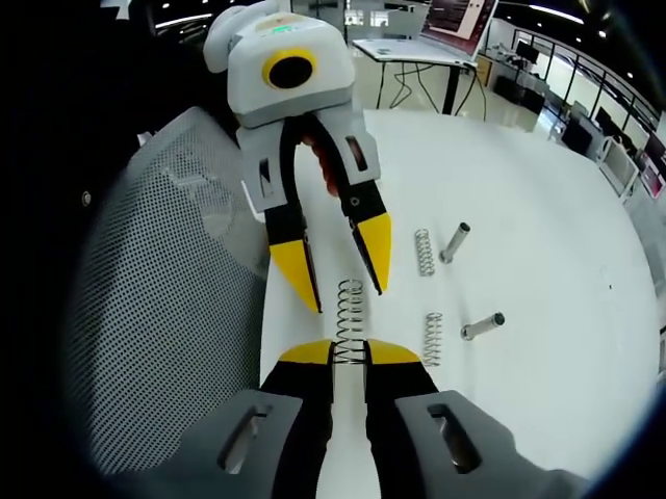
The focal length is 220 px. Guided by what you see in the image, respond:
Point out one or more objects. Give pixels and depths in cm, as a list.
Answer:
- spring (351, 313): 20.2 cm

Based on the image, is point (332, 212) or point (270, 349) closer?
point (270, 349)

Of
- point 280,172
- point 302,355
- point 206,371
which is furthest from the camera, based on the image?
point 206,371

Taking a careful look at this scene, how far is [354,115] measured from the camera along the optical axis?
0.12 meters

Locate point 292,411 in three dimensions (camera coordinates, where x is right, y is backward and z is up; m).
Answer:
(-0.014, -0.049, -0.048)

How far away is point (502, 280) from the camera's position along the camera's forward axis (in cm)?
20.6

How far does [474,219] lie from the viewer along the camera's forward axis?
0.835 ft

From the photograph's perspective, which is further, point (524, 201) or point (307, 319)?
point (524, 201)

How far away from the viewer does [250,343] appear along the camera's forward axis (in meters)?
0.21

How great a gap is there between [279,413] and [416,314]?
17.5 centimetres

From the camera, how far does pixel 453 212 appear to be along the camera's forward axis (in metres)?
0.26

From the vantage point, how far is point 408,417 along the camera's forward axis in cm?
4.5

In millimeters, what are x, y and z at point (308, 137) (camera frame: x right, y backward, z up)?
(-24, -147, 79)

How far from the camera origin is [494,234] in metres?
0.24

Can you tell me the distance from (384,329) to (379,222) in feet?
0.36

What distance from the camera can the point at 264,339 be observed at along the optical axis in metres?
0.19

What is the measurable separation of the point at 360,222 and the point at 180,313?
0.17 metres

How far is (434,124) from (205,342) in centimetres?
54.2
